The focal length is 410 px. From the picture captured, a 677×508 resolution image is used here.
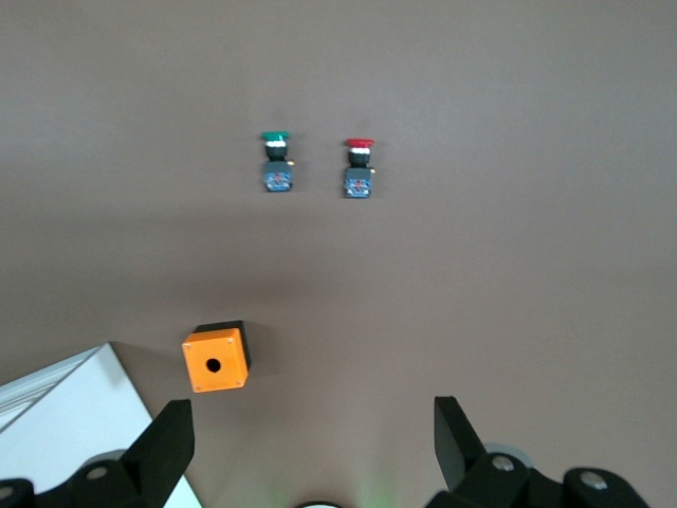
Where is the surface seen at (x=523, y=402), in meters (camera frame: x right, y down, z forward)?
(0.292, 0.236, 0.653)

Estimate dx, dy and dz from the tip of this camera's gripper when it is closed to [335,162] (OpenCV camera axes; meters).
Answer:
(0.003, -0.189, 0.403)

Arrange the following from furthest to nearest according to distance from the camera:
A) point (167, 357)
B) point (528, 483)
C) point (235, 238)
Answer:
1. point (167, 357)
2. point (235, 238)
3. point (528, 483)

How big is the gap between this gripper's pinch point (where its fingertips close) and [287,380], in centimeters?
50.1

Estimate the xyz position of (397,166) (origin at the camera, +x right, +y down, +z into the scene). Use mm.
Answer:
(78, -124, 569)

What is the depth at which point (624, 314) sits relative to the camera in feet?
2.03

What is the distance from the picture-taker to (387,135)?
0.56 meters

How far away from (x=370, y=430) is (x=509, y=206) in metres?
0.41

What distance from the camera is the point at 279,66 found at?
53.8 cm

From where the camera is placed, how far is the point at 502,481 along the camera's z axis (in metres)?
0.10

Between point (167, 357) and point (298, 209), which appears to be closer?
point (298, 209)

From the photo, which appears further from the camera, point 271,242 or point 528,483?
point 271,242

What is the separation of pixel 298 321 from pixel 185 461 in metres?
0.48

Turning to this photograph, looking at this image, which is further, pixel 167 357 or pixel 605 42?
pixel 167 357

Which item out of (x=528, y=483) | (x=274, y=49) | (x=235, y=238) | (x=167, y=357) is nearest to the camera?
(x=528, y=483)

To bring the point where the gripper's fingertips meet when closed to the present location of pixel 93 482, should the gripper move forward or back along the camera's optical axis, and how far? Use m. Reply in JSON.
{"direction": "back", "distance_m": 0.064}

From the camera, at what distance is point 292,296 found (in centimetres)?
61.0

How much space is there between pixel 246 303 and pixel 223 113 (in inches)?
10.63

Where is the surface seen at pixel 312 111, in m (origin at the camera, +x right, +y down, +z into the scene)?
(-0.039, -0.194, 0.551)

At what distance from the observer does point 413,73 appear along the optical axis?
541mm

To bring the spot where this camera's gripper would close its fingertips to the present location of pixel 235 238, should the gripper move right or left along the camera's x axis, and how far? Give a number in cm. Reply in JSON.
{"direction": "left", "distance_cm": 14.1}

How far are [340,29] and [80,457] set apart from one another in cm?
62.1

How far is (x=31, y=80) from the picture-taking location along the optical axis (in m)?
0.54

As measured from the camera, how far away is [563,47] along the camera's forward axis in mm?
534

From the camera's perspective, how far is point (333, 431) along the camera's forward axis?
2.173 ft

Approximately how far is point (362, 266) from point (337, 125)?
20.0 centimetres

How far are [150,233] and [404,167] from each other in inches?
14.70
